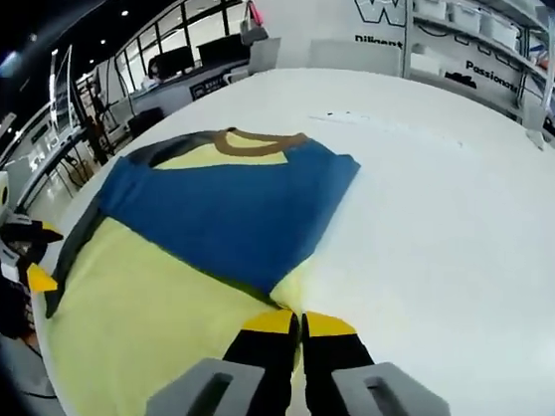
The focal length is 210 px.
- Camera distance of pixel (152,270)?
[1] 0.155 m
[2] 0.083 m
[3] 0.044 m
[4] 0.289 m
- 1
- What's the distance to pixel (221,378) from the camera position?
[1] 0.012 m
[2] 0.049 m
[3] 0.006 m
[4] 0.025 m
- 2
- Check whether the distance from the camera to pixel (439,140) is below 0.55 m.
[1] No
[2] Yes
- 2
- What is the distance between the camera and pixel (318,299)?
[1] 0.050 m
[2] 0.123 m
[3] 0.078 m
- 2
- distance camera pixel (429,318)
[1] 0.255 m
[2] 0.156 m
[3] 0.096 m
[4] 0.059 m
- 3
